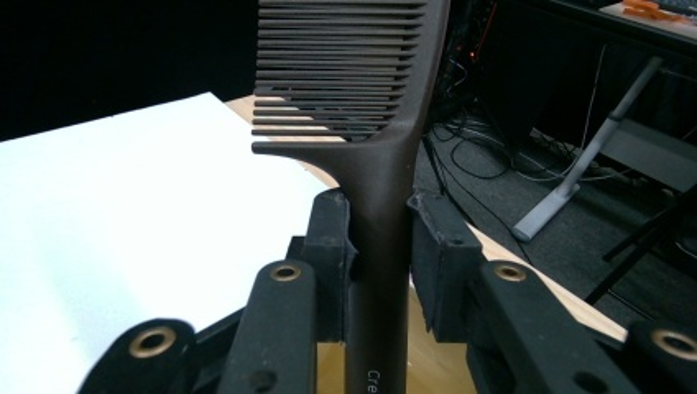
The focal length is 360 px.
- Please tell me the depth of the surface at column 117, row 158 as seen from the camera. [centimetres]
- 35.2 centimeters.
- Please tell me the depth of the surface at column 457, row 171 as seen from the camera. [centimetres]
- 155.9 centimeters.
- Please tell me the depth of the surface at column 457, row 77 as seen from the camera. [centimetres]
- 186.0 centimeters.
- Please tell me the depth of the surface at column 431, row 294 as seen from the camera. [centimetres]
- 8.1 centimeters.
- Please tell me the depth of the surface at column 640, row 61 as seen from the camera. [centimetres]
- 123.1 centimeters.
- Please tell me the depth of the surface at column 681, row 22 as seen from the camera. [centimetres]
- 81.7 centimeters.
